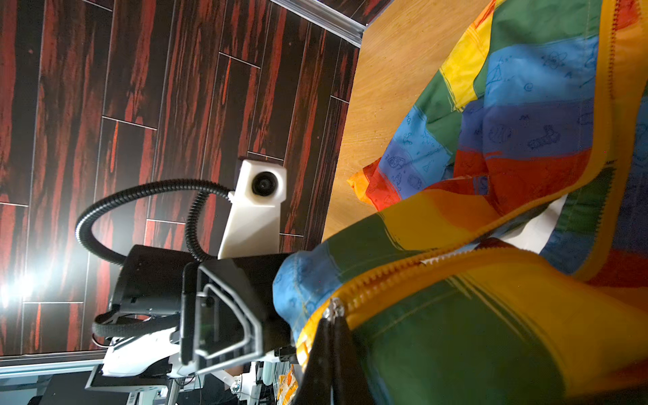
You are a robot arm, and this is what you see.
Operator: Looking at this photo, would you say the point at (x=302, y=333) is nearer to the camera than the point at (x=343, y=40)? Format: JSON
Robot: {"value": true}
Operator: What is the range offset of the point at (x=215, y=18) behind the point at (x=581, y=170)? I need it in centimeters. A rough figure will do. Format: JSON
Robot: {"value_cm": 42}
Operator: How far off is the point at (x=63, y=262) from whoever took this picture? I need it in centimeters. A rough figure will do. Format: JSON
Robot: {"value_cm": 57}
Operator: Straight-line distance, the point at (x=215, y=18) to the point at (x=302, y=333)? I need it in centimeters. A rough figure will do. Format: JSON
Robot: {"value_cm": 78}
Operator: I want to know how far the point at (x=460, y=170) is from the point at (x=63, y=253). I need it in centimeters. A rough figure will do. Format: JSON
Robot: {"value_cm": 89}
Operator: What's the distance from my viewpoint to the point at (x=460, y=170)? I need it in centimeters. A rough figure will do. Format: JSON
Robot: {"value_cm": 26}
